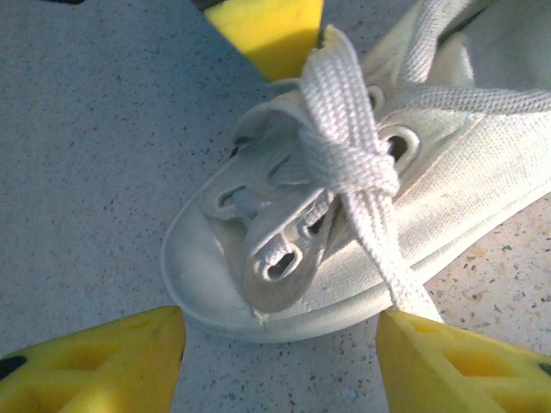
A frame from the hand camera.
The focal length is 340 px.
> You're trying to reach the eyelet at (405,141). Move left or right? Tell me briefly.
right
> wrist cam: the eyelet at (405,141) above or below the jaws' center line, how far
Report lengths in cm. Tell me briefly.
A correction of 4.6 centimetres up.
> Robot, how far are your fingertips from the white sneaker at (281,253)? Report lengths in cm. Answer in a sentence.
It measures 4.4 centimetres.
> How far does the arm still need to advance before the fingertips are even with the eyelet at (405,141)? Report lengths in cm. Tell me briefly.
2.6 centimetres forward.
